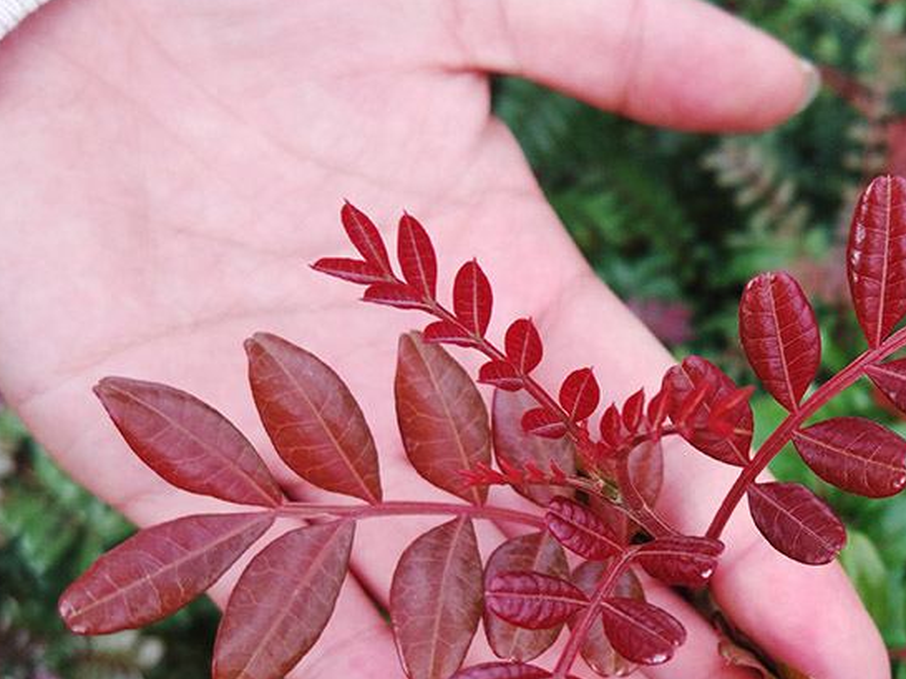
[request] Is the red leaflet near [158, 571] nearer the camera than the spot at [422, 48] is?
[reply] Yes.
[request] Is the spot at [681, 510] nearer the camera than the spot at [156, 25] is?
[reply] Yes.
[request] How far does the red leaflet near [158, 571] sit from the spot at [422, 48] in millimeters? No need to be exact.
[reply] 149 mm.
